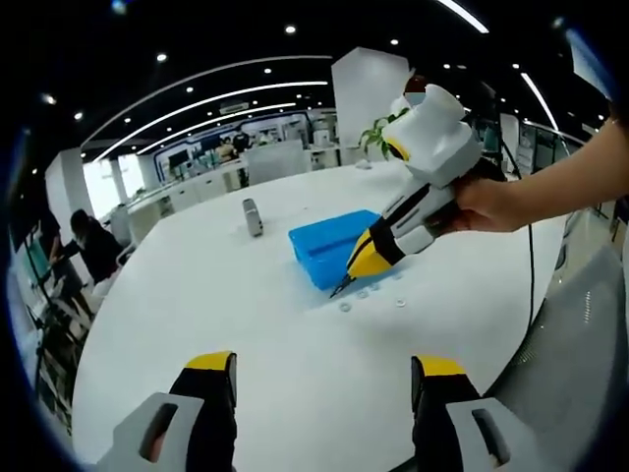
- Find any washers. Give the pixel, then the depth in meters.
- (344, 307), 0.275 m
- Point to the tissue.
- This photo doesn't show any tissue.
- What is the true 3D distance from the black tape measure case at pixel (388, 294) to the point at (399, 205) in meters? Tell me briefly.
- I don't see the black tape measure case anywhere in the frame.
